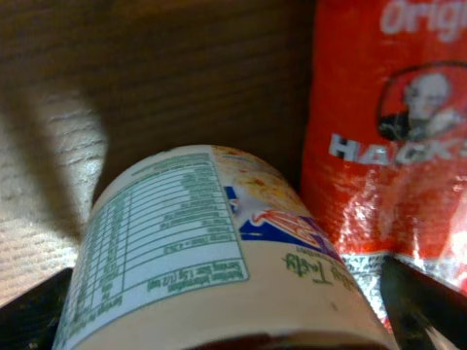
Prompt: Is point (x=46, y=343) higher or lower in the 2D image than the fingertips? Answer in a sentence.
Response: Point (x=46, y=343) is lower in the 2D image.

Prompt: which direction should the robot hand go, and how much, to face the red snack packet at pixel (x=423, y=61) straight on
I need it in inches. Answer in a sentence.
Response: Centering the claw on the red snack packet at pixel (x=423, y=61) means moving it 1.5 inches to the right and 2.6 inches up.

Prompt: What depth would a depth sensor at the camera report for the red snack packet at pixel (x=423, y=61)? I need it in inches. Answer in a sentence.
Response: The distance between the lens and the red snack packet at pixel (x=423, y=61) is 2.3 inches.

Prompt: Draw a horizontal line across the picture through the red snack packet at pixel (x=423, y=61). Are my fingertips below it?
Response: Yes.

